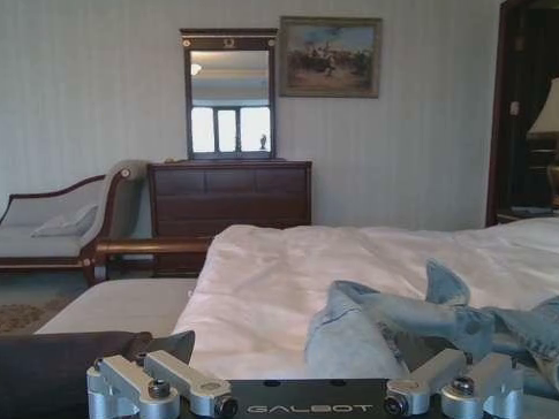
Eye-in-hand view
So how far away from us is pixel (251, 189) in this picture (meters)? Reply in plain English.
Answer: Pixel (251, 189) sits about 3.26 metres away.
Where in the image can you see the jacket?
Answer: (546, 340)
